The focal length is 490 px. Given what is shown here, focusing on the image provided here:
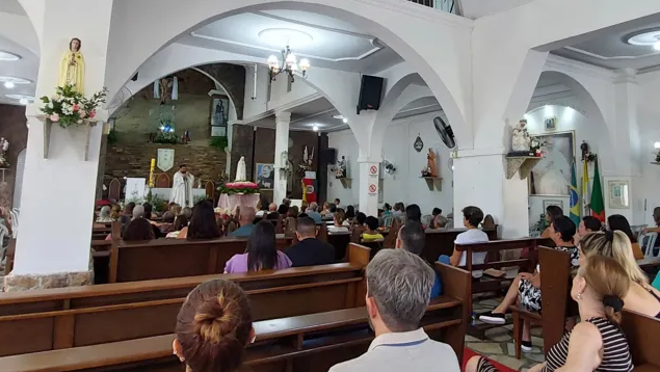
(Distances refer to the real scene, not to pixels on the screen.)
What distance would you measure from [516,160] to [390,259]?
4.71 meters

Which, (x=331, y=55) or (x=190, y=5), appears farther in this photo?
(x=331, y=55)

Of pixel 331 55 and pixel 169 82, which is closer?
pixel 331 55

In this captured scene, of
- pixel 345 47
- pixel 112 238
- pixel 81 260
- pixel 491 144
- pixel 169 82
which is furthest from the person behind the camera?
pixel 169 82

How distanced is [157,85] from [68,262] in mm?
11449

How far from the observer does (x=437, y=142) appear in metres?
11.6

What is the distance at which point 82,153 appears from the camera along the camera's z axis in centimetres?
385

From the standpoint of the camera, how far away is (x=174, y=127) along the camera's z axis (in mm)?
14678

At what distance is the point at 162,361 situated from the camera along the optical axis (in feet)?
7.76

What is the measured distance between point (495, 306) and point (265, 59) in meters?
5.18

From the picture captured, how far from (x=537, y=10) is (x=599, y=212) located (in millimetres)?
3980

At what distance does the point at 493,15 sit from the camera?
588 centimetres

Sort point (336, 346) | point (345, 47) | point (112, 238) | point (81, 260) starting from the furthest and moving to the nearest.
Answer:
point (345, 47), point (112, 238), point (81, 260), point (336, 346)

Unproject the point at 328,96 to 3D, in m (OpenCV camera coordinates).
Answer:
(0.00, -1.58, 8.45)

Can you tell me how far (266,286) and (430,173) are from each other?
331 inches

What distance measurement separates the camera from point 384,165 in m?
13.2

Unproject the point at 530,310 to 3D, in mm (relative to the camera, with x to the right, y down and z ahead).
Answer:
(1538, 935, 3760)

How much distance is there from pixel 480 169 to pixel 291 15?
3.13 m

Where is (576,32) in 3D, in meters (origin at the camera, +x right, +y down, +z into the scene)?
(2.62, -1.63, 4.90)

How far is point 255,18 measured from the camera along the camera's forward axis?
20.3 feet

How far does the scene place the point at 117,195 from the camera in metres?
13.5

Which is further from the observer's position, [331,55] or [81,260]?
[331,55]

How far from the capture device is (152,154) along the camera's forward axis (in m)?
14.3
